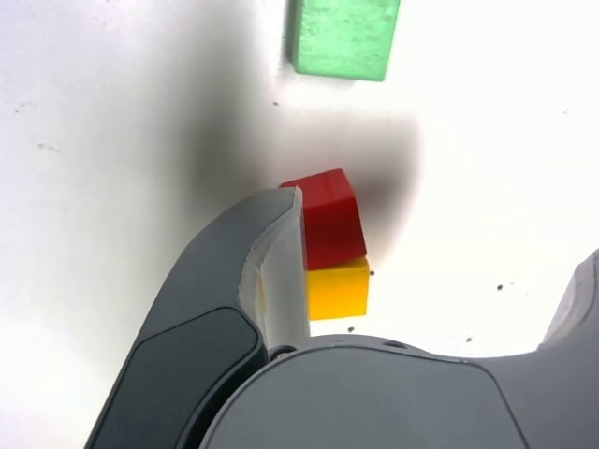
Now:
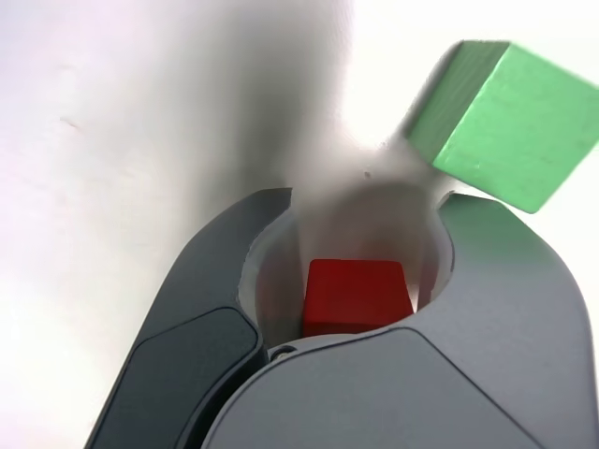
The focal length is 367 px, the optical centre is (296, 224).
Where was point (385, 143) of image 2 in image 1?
[277, 74]
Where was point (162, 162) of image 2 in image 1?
[124, 150]
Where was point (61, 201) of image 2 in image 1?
[63, 210]
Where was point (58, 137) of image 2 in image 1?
[42, 161]
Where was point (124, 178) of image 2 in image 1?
[101, 174]
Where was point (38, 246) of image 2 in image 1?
[61, 253]
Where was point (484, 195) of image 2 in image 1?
[364, 85]
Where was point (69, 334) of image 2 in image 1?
[111, 317]
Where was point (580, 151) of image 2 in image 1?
[390, 23]
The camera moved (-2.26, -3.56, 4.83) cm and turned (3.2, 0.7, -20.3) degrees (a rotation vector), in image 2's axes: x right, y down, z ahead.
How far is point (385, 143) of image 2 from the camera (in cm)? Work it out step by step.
In image 1: (277, 74)
Lens distortion: small
With the camera's turn undone = (277, 74) rotated by (-3.2, -0.7, 20.3) degrees = (322, 99)
Shift in x = 322 - 385 = -63 px
Pixels from centre = 322 - 296 = 26 px
Depth = (focal length · move right - pixels from centre · move ahead) / shift = (367 · (-2.26) - 26 · 4.83) / (-63) = (-829.42 - 125.58) / (-63) = -955 / (-63) = 15.2 cm
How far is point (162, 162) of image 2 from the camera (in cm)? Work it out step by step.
In image 1: (124, 150)
Lens distortion: small
With the camera's turn undone = (124, 150) rotated by (-3.2, -0.7, 20.3) degrees = (154, 115)
Shift in y = 115 - 162 = -47 px
Pixels from centre = 115 - 224 = -109 px
Depth = (focal length · move down - pixels from centre · move ahead) / shift = (367 · (-3.56) - (-109) · 4.83) / (-47) = (-1306.52 - (-526.47)) / (-47) = -780.05 / (-47) = 16.6 cm
